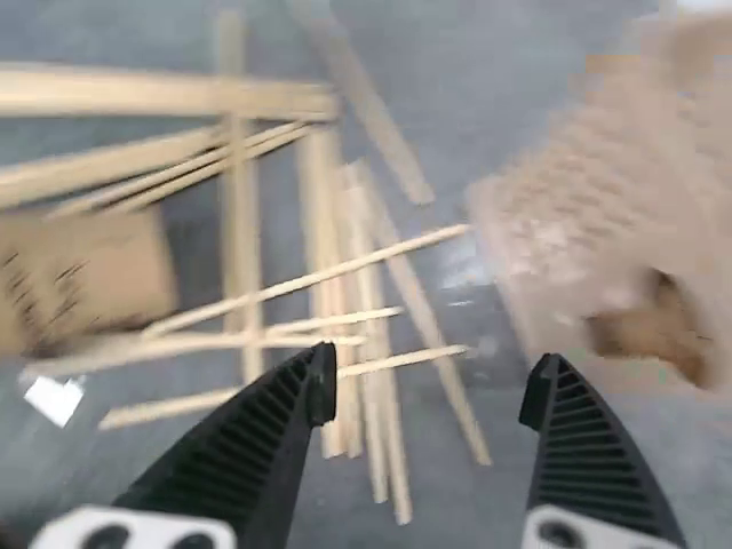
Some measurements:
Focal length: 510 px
Question: Figure out whether the surface at <81, 403> or the surface at <303, 125> is nearer the camera.
Answer: the surface at <81, 403>

Question: Work out how far the surface at <176, 78> is from the surface at <553, 288>. Measure in cm. Round it.
Answer: about 25 centimeters

Question: Tell me how far into the scene the surface at <176, 78> sits, measured from the camera. Measure in cm. Round it.
Answer: about 31 centimeters

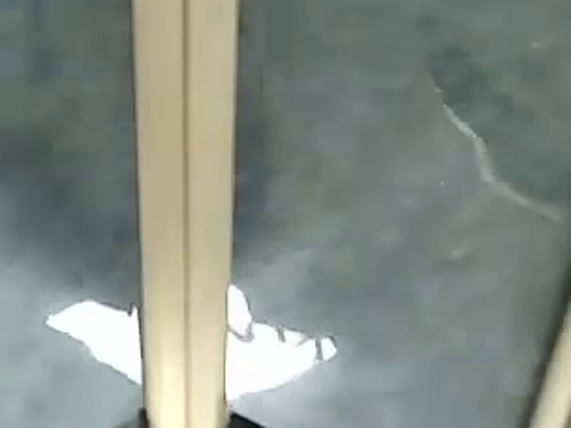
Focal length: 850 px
Question: Figure out whether the surface at <524, 355> or the surface at <318, 130> is nearer the camera.
Answer: the surface at <318, 130>

Question: Work out how far the surface at <104, 141> is from the surface at <23, 38>. Measure in cm. Round it.
Answer: about 2 centimeters

Question: Tell me how far into the scene the surface at <282, 30> sits, measured from the camera. Measure in cm. Round it.
Answer: about 13 centimeters

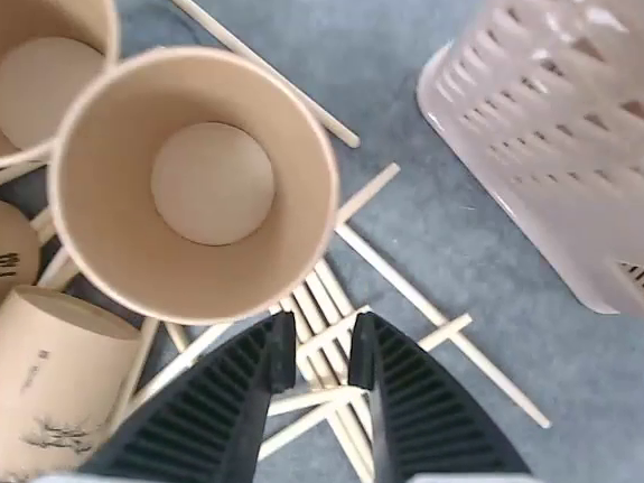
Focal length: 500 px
Question: Work out how far the surface at <392, 305> is from the surface at <591, 271>. Measure in cm. Round it.
Answer: about 9 centimeters

Question: Tell me how far into the scene the surface at <410, 198> sits, measured from the camera. Measure in cm. Round it.
Answer: about 23 centimeters

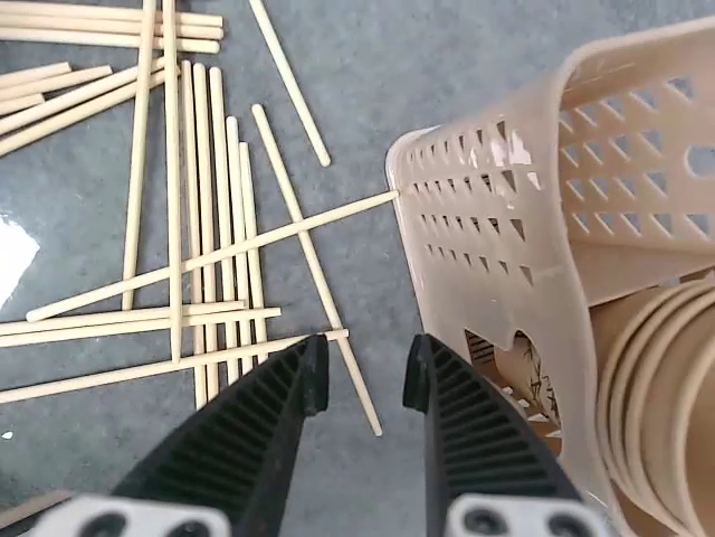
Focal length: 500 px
Question: Work out how far the surface at <106, 28> is from the surface at <344, 166>. Measure in cm. Round it.
Answer: about 13 centimeters

Question: Tell me how far into the scene the surface at <611, 224> sits, measured from the camera. Measure in cm. Round it.
Answer: about 22 centimeters

